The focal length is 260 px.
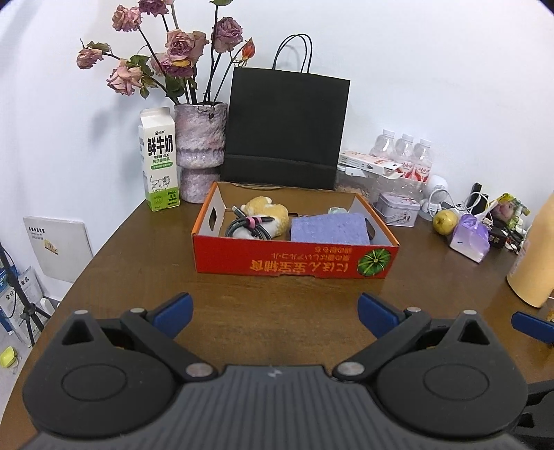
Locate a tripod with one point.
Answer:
(27, 310)

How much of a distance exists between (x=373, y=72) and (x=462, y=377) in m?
0.70

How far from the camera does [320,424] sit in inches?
1.61

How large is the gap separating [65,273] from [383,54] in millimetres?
1446

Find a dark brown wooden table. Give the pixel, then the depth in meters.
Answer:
(145, 263), 0.399 meters

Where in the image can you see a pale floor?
(10, 384)

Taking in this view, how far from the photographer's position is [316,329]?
323mm

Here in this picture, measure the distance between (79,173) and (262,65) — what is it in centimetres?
67.3

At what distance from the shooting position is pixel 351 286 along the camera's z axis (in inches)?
15.88

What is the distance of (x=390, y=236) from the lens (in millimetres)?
419

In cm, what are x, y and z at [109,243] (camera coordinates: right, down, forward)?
(-32.5, 2.5, 43.2)

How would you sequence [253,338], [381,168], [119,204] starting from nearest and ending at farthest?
1. [253,338]
2. [381,168]
3. [119,204]

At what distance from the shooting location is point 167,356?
0.209 feet

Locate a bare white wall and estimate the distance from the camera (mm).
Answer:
(433,69), 522 mm

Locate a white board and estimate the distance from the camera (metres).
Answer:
[59,249], 0.809 metres

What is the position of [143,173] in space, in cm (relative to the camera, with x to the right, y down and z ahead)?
(-30.5, -13.2, 53.3)

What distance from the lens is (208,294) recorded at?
0.36 m

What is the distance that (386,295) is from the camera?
0.39 metres

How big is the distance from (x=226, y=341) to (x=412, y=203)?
1.821 ft

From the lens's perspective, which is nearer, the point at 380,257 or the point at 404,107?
the point at 380,257

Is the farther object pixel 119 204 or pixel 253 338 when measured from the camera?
pixel 119 204

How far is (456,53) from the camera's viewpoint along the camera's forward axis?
1.577ft
